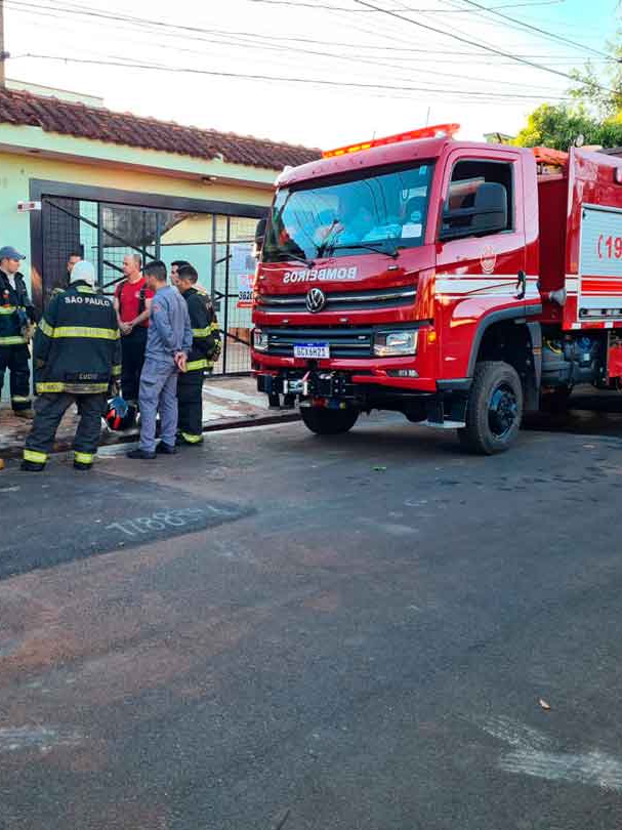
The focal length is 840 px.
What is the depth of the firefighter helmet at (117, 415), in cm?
893.0
